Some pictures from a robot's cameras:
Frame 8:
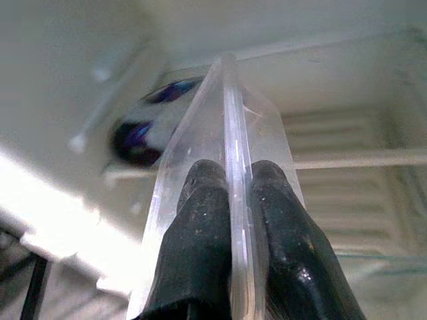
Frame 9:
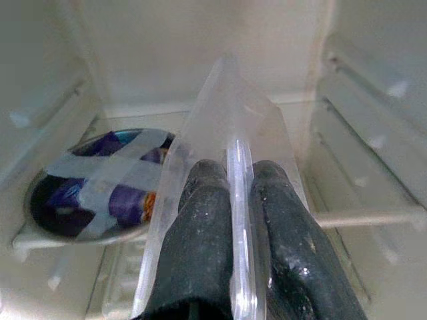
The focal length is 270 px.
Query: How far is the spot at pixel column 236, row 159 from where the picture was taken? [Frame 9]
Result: 8.9 cm
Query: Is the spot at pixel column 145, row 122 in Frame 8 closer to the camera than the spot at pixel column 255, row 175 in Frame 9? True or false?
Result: False
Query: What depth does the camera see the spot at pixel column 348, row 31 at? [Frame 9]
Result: 32.5 cm
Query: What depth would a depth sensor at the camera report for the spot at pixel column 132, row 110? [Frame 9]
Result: 41.6 cm
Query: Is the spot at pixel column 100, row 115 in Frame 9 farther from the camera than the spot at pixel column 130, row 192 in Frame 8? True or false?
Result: True
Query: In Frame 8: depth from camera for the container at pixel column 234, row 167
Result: 8.5 cm
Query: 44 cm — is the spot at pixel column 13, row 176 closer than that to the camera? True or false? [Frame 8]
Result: True
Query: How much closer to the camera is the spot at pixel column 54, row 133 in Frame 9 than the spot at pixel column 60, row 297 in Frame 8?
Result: 61.8 cm
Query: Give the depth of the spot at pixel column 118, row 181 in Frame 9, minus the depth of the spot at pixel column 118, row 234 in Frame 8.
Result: -9.3 cm
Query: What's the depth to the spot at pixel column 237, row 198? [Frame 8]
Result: 7.4 cm
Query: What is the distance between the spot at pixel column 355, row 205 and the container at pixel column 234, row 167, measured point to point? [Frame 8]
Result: 32.2 cm
